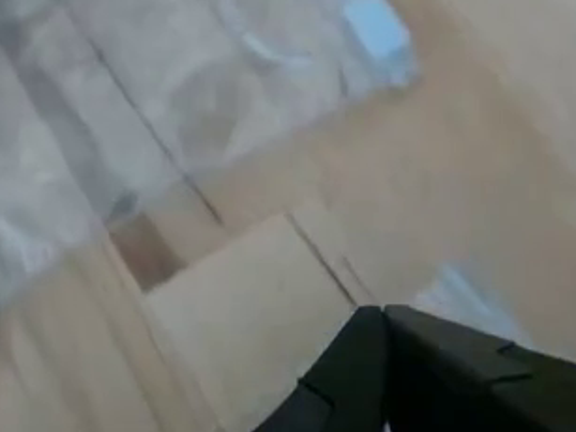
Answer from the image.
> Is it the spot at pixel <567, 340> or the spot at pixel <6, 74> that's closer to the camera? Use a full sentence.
Measured from the camera, the closer of the spot at pixel <567, 340> and the spot at pixel <6, 74> is the spot at pixel <567, 340>.
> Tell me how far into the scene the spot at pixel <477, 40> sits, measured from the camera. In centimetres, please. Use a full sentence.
From where the picture was taken, the spot at pixel <477, 40> is about 13.2 cm away.
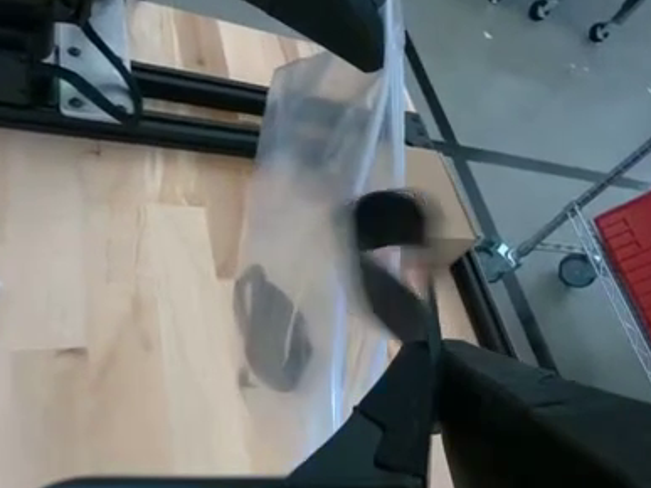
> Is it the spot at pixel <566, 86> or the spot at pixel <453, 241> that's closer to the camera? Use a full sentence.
Measured from the camera, the closer of the spot at pixel <566, 86> and the spot at pixel <453, 241> is the spot at pixel <453, 241>.
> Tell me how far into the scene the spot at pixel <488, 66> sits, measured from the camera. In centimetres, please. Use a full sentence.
From where the picture was taken, the spot at pixel <488, 66> is about 257.1 cm away.
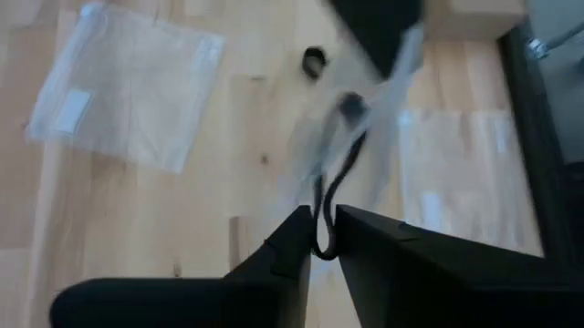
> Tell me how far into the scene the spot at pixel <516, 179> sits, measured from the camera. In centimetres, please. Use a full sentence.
From where the picture was taken, the spot at pixel <516, 179> is about 35.8 cm away.
